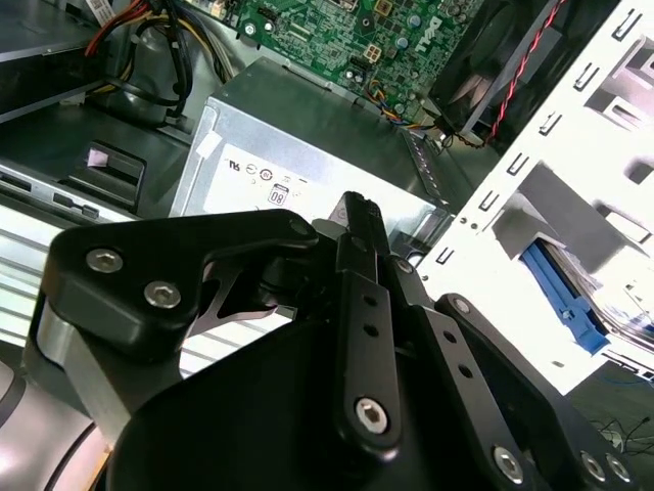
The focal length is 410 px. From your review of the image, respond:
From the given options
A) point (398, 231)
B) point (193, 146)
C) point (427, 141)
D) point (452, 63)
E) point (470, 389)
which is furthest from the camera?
point (427, 141)

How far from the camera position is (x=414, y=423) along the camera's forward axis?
7.4cm

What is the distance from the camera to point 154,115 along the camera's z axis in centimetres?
34.6

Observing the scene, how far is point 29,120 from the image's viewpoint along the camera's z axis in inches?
10.99

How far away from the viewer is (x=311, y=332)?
8.7cm

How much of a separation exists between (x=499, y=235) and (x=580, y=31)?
258 mm

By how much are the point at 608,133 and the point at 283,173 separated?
0.303 metres

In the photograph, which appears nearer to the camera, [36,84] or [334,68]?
[36,84]

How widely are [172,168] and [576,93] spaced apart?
271 millimetres

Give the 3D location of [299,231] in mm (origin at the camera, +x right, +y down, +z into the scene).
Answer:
(-7, -3, 113)

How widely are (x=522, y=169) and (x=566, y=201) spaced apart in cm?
15.8

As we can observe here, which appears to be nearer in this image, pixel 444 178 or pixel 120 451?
pixel 120 451

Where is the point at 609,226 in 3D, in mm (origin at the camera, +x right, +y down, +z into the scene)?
(190, -11, 267)

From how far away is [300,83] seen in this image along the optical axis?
12.12 inches

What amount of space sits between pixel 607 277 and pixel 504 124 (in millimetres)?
140

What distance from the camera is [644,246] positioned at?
409mm

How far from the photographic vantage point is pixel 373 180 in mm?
214

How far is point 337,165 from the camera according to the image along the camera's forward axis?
0.691 ft

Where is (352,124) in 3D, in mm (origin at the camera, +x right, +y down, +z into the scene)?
(18, -82, 280)

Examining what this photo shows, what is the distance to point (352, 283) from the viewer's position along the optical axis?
9.5 cm

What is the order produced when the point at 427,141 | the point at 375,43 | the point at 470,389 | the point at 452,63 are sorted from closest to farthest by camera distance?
the point at 470,389
the point at 452,63
the point at 375,43
the point at 427,141

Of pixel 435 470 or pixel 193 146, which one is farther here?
pixel 193 146

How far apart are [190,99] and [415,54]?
18.7 centimetres
